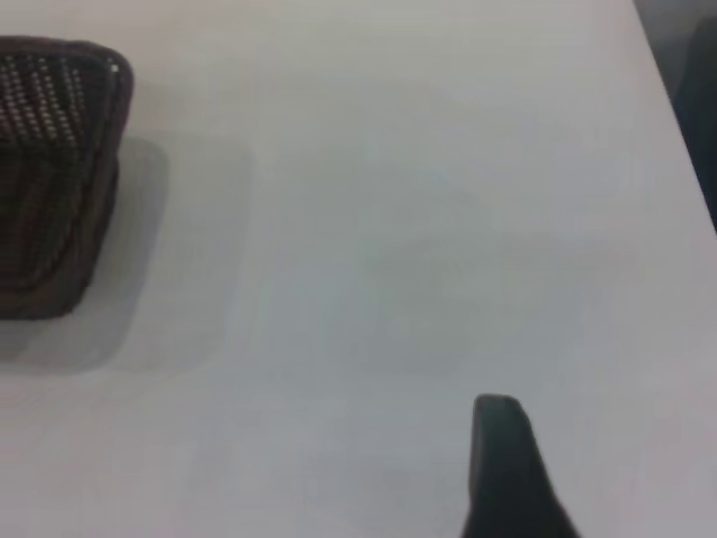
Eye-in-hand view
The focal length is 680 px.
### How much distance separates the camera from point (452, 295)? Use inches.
19.0

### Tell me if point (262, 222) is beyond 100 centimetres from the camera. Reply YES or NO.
NO

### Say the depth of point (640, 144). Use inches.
22.1

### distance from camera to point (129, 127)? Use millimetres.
550

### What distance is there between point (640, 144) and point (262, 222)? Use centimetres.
31.4

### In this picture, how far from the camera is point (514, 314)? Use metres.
0.478

